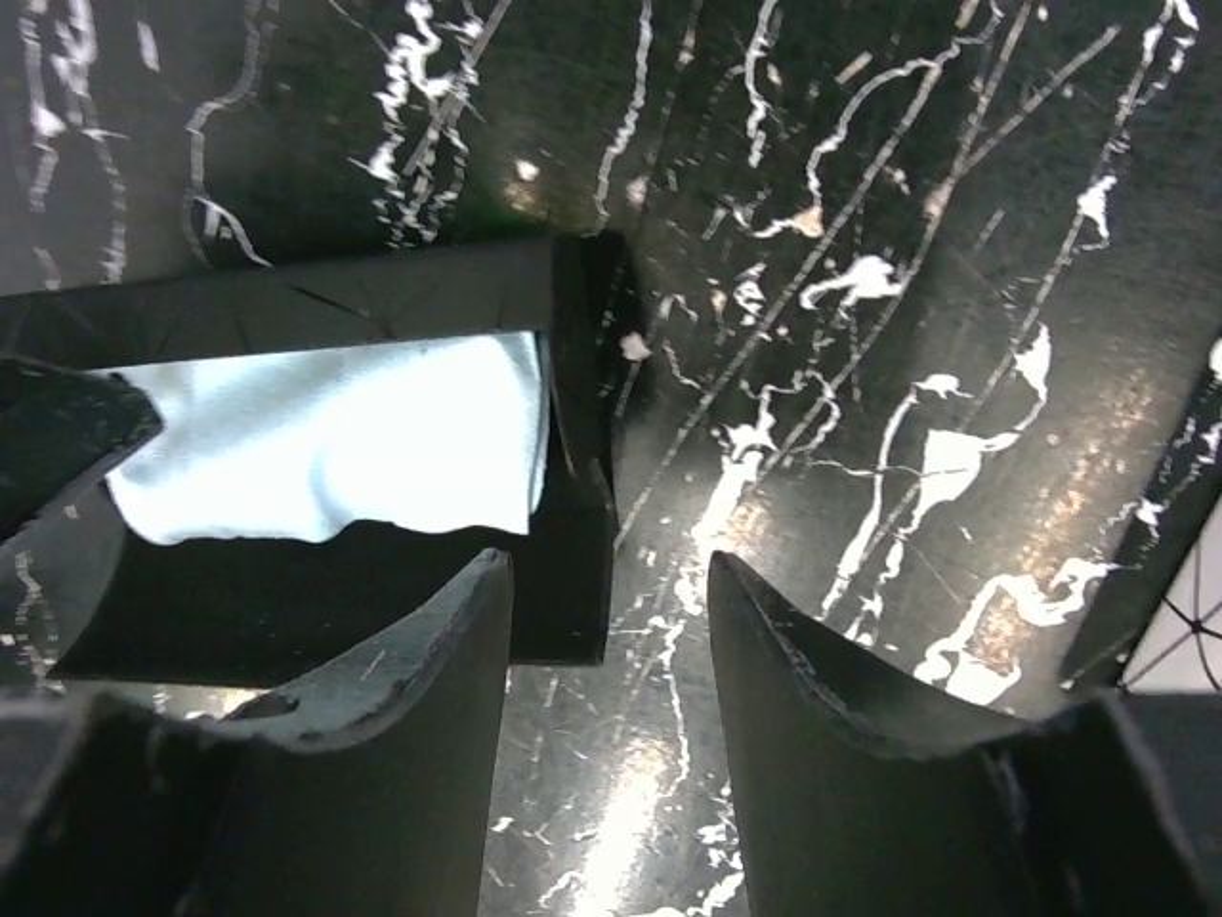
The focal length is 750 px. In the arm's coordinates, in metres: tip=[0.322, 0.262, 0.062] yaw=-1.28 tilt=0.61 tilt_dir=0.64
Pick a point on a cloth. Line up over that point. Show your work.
Cloth: at (422, 434)
Going straight down, the gripper lands at: (656, 486)
Offset right in the image ~ -0.056 m
Offset up in the image ~ 0.016 m
Image right, in the arm's axes = (cos(yaw), sin(yaw)) = (cos(-1.28), sin(-1.28)) = (0.287, -0.958)
Image up, in the arm's axes = (-sin(yaw), cos(yaw)) = (0.958, 0.287)
Move = offset right * image right + offset up * image up = -0.056 * (0.287, -0.958) + 0.016 * (0.958, 0.287) = (-0.001, 0.058) m
New position = tip + move = (0.322, 0.262) + (-0.001, 0.058) = (0.321, 0.320) m
Distance to move = sqrt((-0.001)**2 + 0.058**2) = 0.058 m
Already lined up (within 0.02 m)? 0.058 >= 0.02, so no
